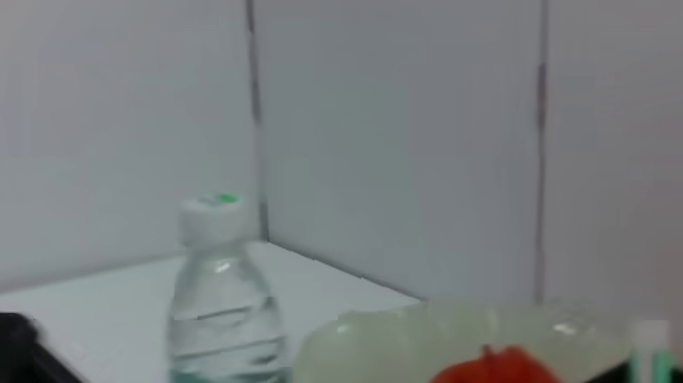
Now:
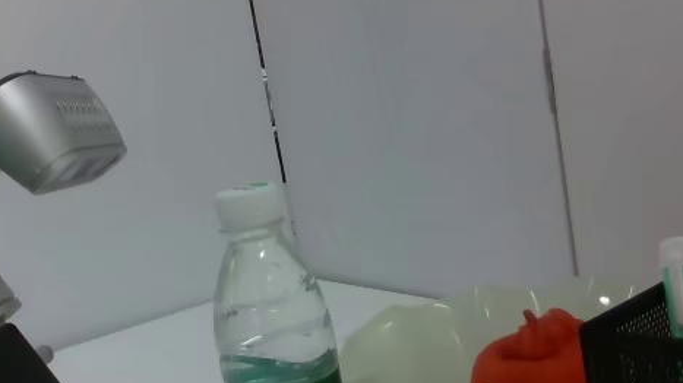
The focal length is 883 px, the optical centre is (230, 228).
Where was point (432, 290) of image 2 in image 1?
[393, 280]
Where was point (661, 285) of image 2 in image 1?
[624, 368]
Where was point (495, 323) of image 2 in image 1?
[452, 345]
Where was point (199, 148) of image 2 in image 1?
[177, 100]
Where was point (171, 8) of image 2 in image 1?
out of view
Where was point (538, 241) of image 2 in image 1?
[506, 254]
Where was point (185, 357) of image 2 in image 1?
[137, 320]
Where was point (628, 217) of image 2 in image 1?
[599, 248]
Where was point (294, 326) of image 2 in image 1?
[249, 350]
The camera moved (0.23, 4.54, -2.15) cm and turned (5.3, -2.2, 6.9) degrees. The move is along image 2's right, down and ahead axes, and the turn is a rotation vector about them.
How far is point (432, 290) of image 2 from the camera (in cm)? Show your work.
In image 1: (393, 280)
Lens distortion: small
With the camera's turn undone = (393, 280) rotated by (-5.3, 2.2, -6.9) degrees = (440, 341)
Parallax in y = 341 - 290 = 51 px
Pixels from centre = 341 - 228 = 113 px
Depth = (focal length * move down - pixels from centre * move ahead) / parallax = (883 * 4.54 - 113 * (-2.15)) / 51 = (4008.82 - (-242.95)) / 51 = 4251.77 / 51 = 83.4 cm
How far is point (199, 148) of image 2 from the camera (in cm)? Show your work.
In image 1: (177, 100)
Lens distortion: small
With the camera's turn undone = (177, 100) rotated by (-5.3, 2.2, -6.9) degrees = (201, 188)
Parallax in y = 188 - 148 = 40 px
Pixels from centre = 188 - 228 = -40 px
Depth = (focal length * move down - pixels from centre * move ahead) / parallax = (883 * 4.54 - (-40) * (-2.15)) / 40 = (4008.82 - 86) / 40 = 3922.82 / 40 = 98.1 cm
